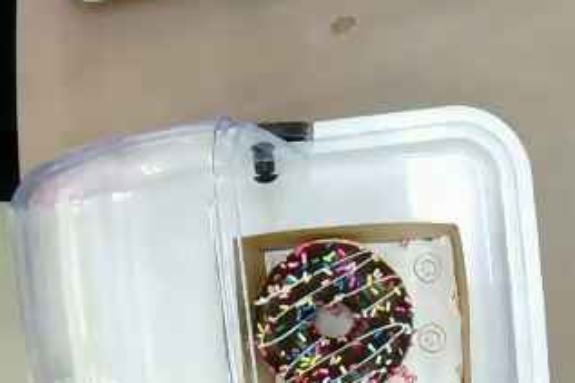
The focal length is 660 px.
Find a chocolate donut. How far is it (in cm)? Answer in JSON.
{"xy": [331, 273], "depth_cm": 37.0}
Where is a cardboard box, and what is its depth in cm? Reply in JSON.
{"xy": [258, 376], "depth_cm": 38.6}
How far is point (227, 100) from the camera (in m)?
0.42
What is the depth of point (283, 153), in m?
0.39
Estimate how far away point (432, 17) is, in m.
0.41
